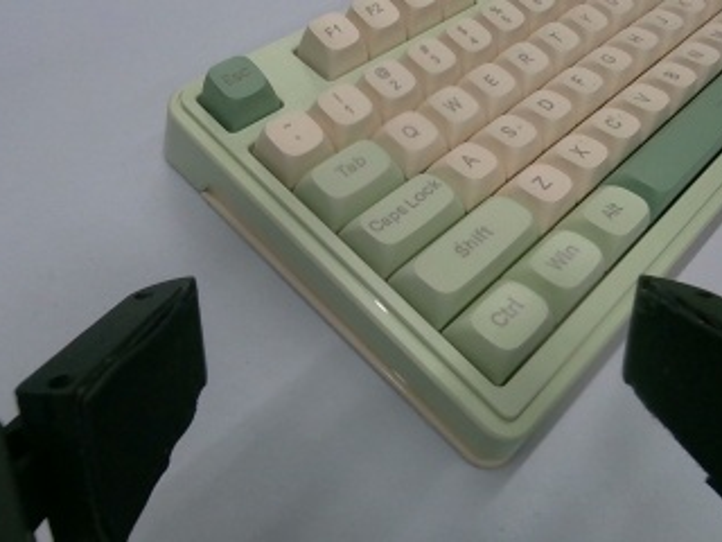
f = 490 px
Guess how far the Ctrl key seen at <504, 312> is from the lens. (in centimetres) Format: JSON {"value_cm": 11.5}
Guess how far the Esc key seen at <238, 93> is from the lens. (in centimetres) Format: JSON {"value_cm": 14.1}
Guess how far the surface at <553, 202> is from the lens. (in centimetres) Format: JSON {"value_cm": 13.2}
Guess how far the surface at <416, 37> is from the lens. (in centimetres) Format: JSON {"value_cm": 17.5}
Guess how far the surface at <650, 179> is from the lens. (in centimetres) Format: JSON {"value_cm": 14.0}
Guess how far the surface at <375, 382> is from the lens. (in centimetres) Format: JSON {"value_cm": 13.4}
